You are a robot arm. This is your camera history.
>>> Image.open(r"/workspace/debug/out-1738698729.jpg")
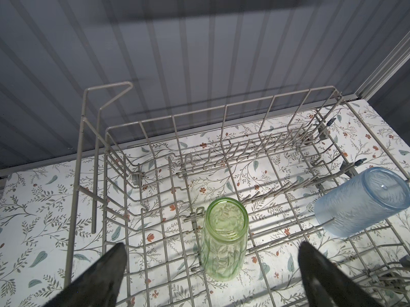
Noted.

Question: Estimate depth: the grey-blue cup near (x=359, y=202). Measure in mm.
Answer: The depth is 263 millimeters.

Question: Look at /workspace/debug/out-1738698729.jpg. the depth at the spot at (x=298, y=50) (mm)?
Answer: It's roughly 421 millimeters from the lens.

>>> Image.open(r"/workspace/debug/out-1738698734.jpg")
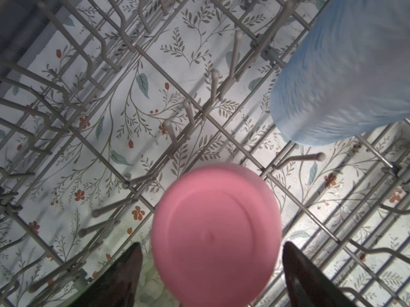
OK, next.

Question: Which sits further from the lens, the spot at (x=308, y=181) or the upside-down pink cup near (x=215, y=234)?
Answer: Looks like the spot at (x=308, y=181).

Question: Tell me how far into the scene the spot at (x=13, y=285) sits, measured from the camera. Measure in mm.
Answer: I'd estimate 237 millimeters.

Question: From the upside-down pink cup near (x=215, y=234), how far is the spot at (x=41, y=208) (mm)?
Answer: Estimated: 275 millimeters.

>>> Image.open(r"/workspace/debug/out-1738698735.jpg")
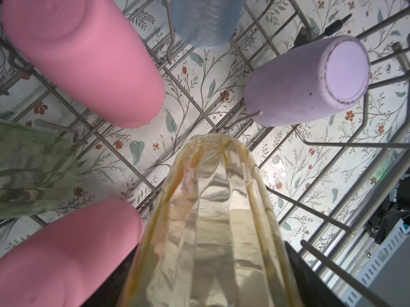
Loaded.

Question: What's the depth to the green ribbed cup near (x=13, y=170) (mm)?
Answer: Looks like 134 millimeters.

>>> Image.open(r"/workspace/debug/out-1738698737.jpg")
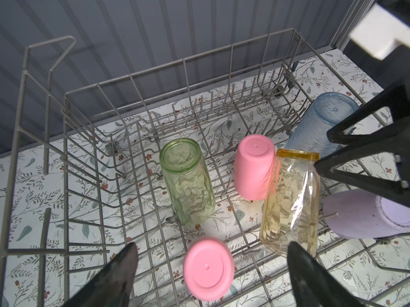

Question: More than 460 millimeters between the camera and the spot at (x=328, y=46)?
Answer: Yes

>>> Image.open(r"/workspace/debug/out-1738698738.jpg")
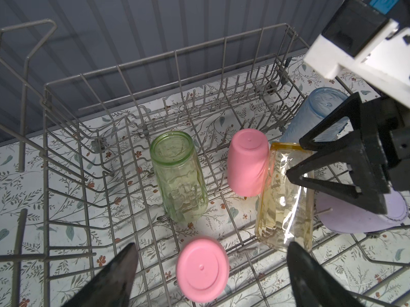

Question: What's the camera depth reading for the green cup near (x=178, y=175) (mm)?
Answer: Somewhere near 226 millimeters.

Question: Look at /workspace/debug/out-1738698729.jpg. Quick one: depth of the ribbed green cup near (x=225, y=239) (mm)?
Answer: The ribbed green cup near (x=225, y=239) sits about 217 millimeters away.

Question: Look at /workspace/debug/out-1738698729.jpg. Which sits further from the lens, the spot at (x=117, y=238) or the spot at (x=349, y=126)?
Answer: the spot at (x=349, y=126)

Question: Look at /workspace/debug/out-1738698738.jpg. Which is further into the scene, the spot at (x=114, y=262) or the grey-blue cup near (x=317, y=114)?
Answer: The grey-blue cup near (x=317, y=114), it's more distant.

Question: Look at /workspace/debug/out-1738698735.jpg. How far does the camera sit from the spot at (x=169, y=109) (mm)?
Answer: The camera is 251 millimeters from the spot at (x=169, y=109).

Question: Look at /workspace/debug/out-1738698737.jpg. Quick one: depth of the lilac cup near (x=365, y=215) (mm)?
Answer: It's about 238 millimeters away.

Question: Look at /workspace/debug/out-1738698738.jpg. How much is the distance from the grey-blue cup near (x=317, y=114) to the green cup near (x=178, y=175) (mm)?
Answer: Looks like 220 millimeters.

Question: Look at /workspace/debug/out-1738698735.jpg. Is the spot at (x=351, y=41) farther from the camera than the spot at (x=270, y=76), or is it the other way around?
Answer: That would be the spot at (x=270, y=76).

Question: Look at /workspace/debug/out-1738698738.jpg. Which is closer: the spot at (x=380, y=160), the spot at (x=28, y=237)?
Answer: The spot at (x=380, y=160) is in front.

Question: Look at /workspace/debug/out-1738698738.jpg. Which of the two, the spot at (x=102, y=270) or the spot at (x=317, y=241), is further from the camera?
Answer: I'd go with the spot at (x=317, y=241).

